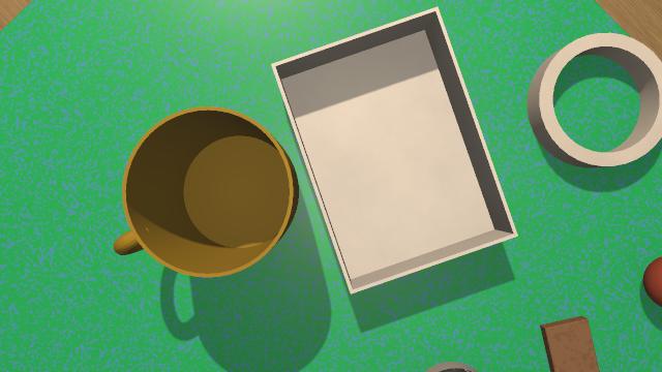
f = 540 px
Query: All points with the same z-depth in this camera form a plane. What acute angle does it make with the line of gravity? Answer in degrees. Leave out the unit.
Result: 89
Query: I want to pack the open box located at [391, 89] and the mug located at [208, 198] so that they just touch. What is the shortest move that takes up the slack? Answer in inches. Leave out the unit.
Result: 0.3
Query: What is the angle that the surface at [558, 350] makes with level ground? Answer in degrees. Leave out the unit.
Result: 0
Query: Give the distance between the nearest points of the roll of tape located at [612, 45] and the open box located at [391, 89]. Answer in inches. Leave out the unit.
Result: 2.0
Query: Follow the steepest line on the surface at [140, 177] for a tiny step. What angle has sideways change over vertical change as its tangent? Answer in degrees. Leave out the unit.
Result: 0
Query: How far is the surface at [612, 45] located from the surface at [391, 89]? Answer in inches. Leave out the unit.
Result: 6.3
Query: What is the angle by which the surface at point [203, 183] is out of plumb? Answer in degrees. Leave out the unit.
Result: 90
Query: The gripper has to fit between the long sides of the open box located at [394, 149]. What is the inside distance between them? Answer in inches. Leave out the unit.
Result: 4.5
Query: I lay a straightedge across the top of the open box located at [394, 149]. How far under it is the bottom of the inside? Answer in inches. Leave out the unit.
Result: 1.7
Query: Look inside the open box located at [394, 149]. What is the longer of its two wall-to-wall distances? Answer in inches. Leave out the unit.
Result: 6.3
